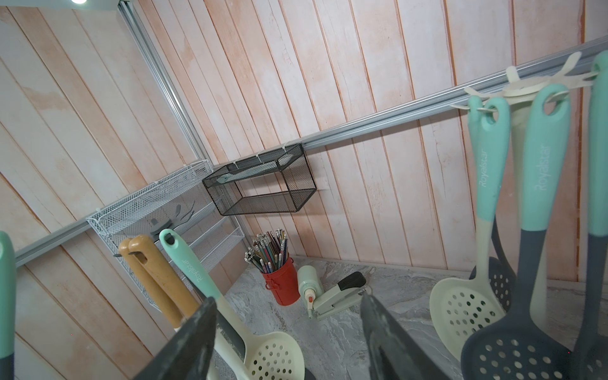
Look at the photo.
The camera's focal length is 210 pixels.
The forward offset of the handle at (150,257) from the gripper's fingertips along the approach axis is 4.5 in.
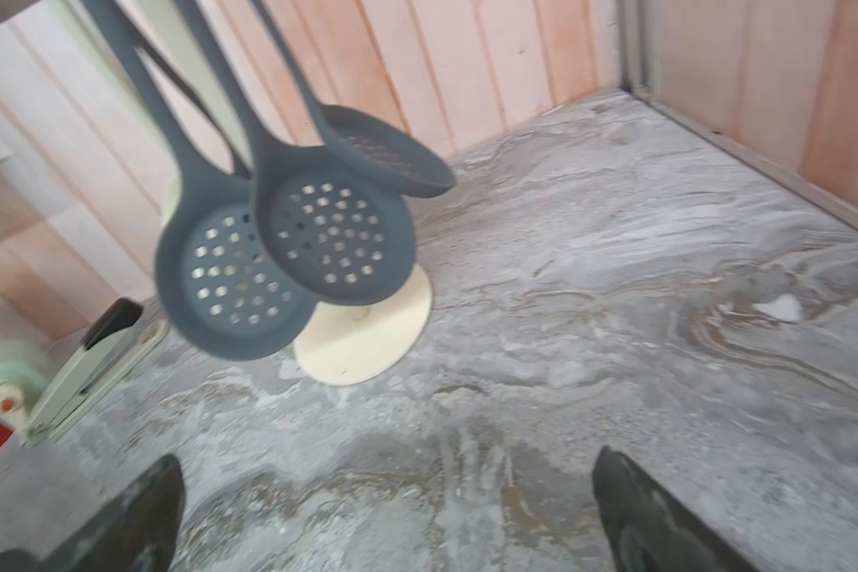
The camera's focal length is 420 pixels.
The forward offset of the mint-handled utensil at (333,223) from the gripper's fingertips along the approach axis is 6.8 in.
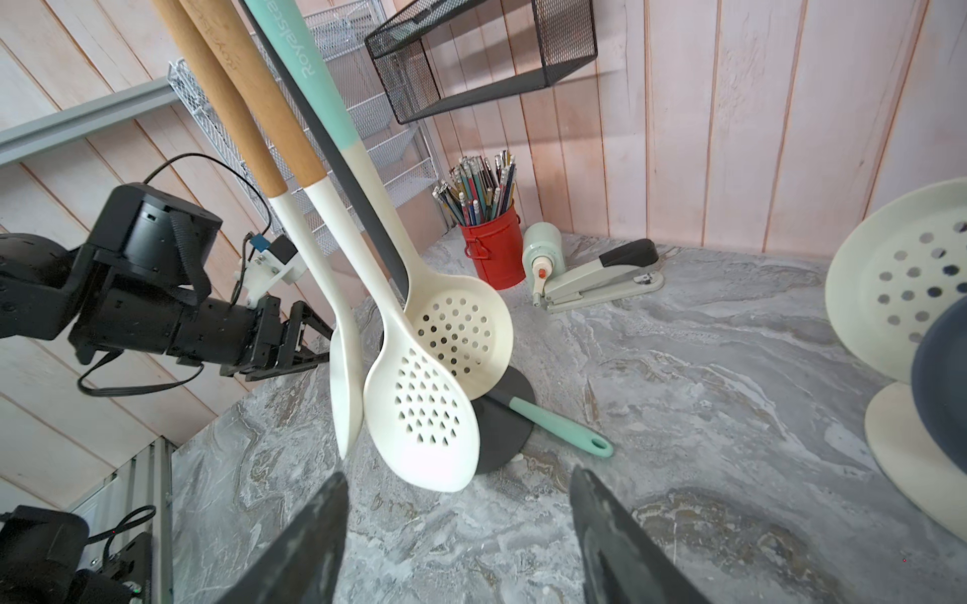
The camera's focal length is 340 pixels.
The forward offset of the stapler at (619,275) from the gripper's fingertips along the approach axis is 13.7 in.
